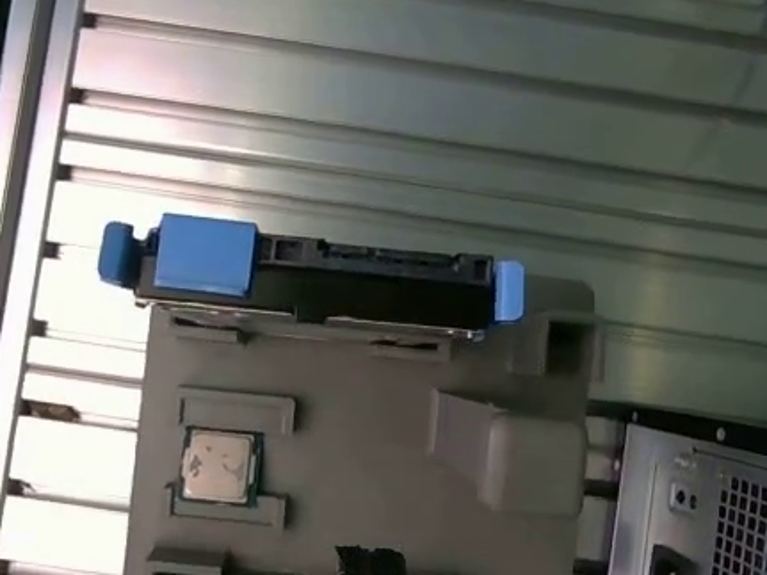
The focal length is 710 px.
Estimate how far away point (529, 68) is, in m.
0.358
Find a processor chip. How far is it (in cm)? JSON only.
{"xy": [219, 461], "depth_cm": 33.2}
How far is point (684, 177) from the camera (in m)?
0.358
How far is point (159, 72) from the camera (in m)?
0.355
